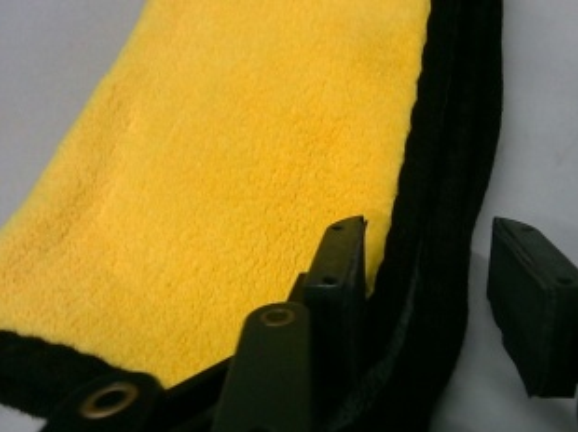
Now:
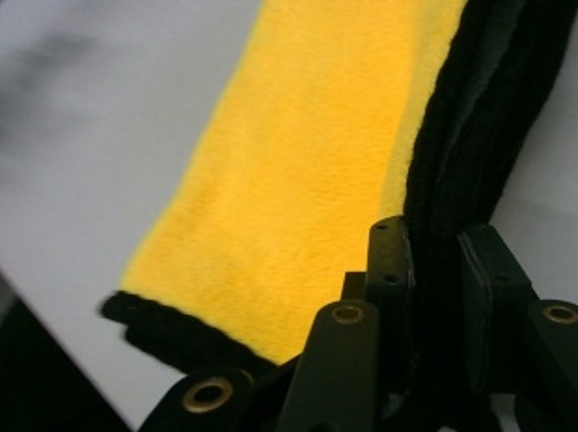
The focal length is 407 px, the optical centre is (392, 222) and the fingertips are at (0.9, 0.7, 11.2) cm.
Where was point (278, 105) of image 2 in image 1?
[175, 100]
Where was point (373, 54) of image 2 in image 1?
[283, 52]
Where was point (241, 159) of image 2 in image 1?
[127, 158]
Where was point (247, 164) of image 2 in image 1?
[134, 165]
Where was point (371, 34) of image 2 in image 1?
[282, 32]
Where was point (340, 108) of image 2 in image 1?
[246, 107]
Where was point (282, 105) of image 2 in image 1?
[179, 100]
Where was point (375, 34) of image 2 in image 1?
[287, 32]
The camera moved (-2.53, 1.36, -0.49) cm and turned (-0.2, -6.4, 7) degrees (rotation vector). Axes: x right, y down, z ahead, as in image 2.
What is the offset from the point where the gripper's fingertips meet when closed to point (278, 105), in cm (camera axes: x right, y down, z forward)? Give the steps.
Match in image 1: (175, 100)
Lens distortion: small
Without the rotation = (175, 100) rotated by (0.2, 6.4, -7) degrees = (218, 128)
Parallax in x = 218 - 278 = -60 px
Pixels from centre = 218 - 392 = -174 px
Depth = (focal length * move right - pixels from centre * move ahead) / parallax = (407 * (-2.53) - (-174) * (-0.49)) / (-60) = (-1029.71 - 85.26) / (-60) = -1114.97 / (-60) = 18.6 cm
Right of the camera = (x - centre x) * depth / focal length = (278 - 392) * 18.6 / 407 = -5.2 cm
Down from the camera = (y - centre y) * depth / focal length = (105 - 222) * 18.6 / 407 = -5.3 cm
Offset = (right, down, depth) - fingertips = (-5.2, -5.3, 18.6) - (0.9, 0.7, 11.2) = (-6.1, -6.0, 7.4) cm
Between the fingers? no
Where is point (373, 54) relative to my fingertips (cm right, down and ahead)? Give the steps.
Match in image 1: (283, 52)
Lens distortion: small
Without the rotation = (283, 52) rotated by (0.2, 6.4, -7) degrees = (311, 66)
Parallax in x = 311 - 373 = -62 px
Pixels from centre = 311 - 392 = -81 px
Depth = (focal length * move right - pixels from centre * move ahead) / parallax = (407 * (-2.53) - (-81) * (-0.49)) / (-62) = (-1029.71 - 39.69) / (-62) = -1069.4 / (-62) = 17.2 cm
Right of the camera = (x - centre x) * depth / focal length = (373 - 392) * 17.2 / 407 = -0.8 cm
Down from the camera = (y - centre y) * depth / focal length = (54 - 222) * 17.2 / 407 = -7.1 cm
Offset = (right, down, depth) - fingertips = (-0.8, -7.1, 17.2) - (0.9, 0.7, 11.2) = (-1.7, -7.8, 6.0) cm
Between the fingers? no
